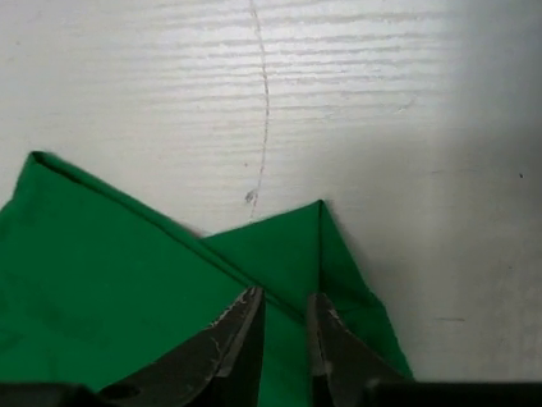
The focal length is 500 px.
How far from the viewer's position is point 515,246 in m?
0.191

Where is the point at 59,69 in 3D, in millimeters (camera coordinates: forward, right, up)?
(216, -86, 54)

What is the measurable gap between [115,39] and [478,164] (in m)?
0.151

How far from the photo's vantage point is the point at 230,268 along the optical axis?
0.213 metres

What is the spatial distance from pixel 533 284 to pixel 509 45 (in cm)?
9.2

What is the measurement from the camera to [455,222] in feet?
0.637

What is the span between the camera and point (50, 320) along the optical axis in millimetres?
230

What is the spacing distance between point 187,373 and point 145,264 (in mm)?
143

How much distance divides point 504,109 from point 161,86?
0.437 ft

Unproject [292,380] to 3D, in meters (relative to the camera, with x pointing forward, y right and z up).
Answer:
(0.209, 0.009, -0.076)

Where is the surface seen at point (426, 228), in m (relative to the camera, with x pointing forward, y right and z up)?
(0.197, 0.062, -0.010)

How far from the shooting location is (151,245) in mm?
219

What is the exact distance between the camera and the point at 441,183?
19.3 centimetres

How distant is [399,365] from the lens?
0.676ft

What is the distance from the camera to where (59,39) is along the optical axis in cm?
21.3

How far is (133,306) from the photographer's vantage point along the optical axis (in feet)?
0.729

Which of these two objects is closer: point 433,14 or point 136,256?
point 433,14

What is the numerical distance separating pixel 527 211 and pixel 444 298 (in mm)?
47

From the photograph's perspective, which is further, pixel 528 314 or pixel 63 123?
pixel 63 123

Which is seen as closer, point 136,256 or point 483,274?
point 483,274

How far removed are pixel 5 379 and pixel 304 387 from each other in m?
0.148
